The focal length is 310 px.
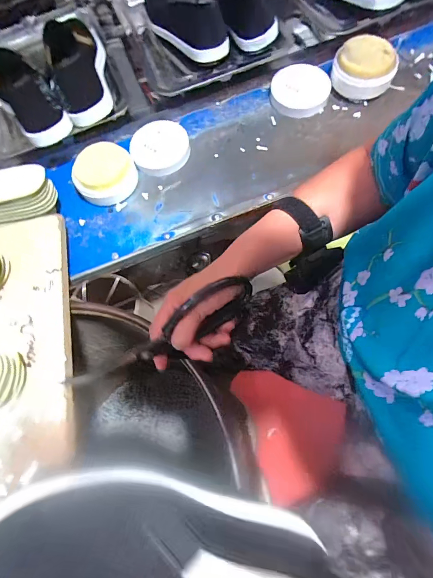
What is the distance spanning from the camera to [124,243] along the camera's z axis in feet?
1.66

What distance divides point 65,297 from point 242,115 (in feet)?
1.47

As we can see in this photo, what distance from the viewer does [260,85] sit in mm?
596

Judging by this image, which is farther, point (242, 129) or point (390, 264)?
point (242, 129)

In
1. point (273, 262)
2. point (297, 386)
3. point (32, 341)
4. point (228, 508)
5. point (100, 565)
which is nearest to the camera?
point (100, 565)

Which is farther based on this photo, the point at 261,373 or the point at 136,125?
the point at 136,125

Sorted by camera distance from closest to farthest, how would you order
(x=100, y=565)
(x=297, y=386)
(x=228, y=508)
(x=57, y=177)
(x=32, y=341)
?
(x=100, y=565) < (x=228, y=508) < (x=32, y=341) < (x=297, y=386) < (x=57, y=177)

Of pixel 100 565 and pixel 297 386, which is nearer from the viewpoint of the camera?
pixel 100 565

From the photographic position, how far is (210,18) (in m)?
0.57

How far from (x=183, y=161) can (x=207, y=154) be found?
4.8cm

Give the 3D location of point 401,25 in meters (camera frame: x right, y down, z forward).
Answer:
(0.343, -0.490, 0.586)

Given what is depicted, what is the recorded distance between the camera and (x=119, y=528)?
8.64 inches

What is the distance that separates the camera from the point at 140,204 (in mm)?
540

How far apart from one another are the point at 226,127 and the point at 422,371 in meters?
0.53

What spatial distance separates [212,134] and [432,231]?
1.579 ft

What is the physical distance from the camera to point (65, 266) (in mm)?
451

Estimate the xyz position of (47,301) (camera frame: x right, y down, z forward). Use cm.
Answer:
(-22.8, 1.7, 42.5)

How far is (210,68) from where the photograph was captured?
57.3cm

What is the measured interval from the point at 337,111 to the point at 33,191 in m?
0.53

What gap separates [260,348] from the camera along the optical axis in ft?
1.58

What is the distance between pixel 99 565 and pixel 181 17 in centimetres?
81.7

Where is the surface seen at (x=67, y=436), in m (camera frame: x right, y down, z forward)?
(-0.167, 0.165, 0.353)

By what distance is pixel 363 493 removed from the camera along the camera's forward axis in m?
0.37
